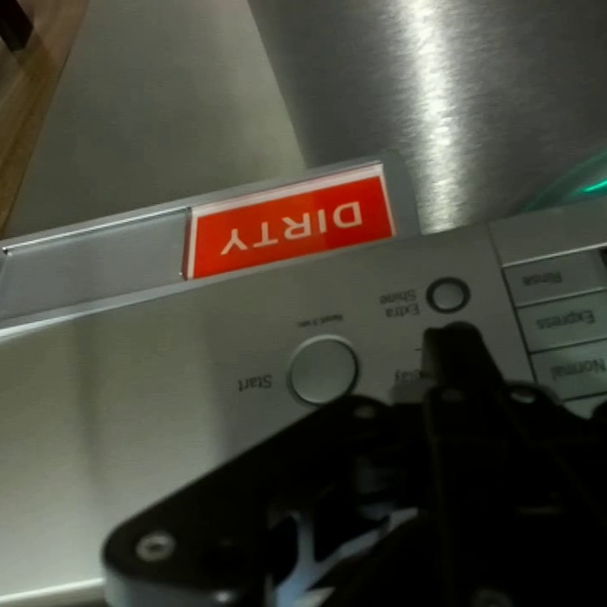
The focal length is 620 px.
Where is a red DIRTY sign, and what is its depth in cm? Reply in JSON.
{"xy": [290, 226], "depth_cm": 23.6}
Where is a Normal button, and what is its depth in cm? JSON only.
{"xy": [582, 367], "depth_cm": 17.1}
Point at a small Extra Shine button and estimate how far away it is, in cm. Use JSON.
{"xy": [447, 296], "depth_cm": 19.0}
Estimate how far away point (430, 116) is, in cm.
27.0
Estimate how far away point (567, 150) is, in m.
0.239
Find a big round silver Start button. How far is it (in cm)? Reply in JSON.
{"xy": [324, 371], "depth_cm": 18.6}
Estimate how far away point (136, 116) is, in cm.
31.7
